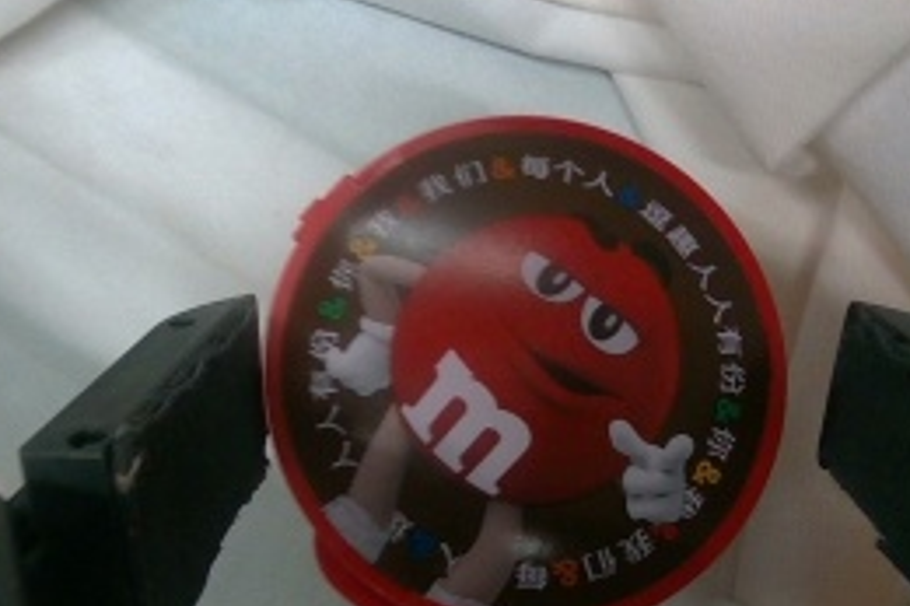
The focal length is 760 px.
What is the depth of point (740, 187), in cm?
16.1
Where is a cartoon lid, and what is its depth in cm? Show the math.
Position in the image: (523, 373)
Endpoints: (267, 376), (782, 376)
Size in the image = 782 − 267 = 515 px
Actual size ≈ 5.9 cm
Distance = focal length × actual size / size in the image = 760 × 5.9 / 515 = 8.7 cm
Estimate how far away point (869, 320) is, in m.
0.089
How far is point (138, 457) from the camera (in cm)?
6.7
